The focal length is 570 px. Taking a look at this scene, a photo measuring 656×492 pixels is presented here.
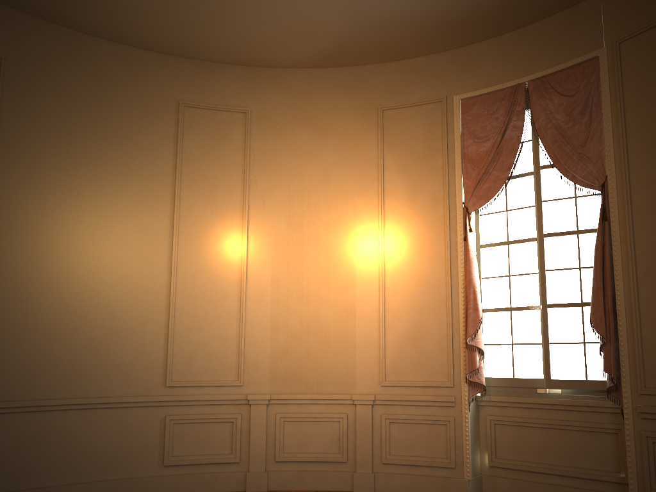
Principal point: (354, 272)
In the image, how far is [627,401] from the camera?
4.27 meters

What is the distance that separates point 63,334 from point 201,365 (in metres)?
1.23

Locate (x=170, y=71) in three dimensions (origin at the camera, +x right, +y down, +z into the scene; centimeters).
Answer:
(-185, -202, 572)

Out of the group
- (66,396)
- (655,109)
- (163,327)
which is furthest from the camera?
(163,327)

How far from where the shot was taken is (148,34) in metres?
5.38

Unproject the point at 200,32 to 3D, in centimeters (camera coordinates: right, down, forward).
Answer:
(-145, -226, 534)

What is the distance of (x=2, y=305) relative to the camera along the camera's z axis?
184 inches

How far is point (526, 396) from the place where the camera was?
198 inches

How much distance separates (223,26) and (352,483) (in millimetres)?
4409

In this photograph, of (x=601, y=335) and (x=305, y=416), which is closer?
(x=601, y=335)

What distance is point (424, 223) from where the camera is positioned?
5516 millimetres

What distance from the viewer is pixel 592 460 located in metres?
4.64

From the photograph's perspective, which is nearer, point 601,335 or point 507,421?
point 601,335

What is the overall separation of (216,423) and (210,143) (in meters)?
2.77

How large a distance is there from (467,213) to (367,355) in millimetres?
1657

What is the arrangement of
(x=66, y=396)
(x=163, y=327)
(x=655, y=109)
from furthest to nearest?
(x=163, y=327)
(x=66, y=396)
(x=655, y=109)

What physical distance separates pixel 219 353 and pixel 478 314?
8.14 feet

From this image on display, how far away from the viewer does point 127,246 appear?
5.32 meters

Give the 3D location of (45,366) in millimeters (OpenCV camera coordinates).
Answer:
(-2629, 804, 4832)

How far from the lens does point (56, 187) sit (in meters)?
5.05

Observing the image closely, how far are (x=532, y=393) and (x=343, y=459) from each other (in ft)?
6.03

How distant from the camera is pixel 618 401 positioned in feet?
14.9

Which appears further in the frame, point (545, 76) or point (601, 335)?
point (545, 76)
